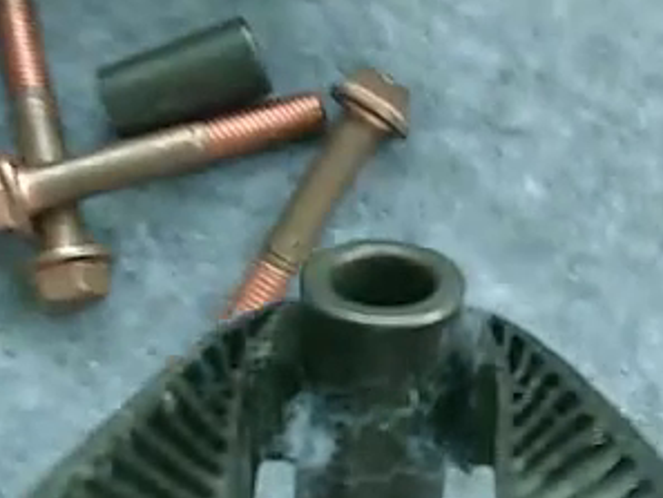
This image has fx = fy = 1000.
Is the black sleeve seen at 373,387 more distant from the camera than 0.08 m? yes
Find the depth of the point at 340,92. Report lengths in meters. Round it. It's roughly 0.22 m from the lens.
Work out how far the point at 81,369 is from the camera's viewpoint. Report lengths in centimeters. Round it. Roughly 23 cm from the viewpoint.
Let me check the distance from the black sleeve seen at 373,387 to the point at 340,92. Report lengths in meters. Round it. They're about 0.12 m apart.
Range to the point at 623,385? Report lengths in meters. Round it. Depth: 0.22 m.
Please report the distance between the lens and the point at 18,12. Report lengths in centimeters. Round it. Approximately 23 cm.
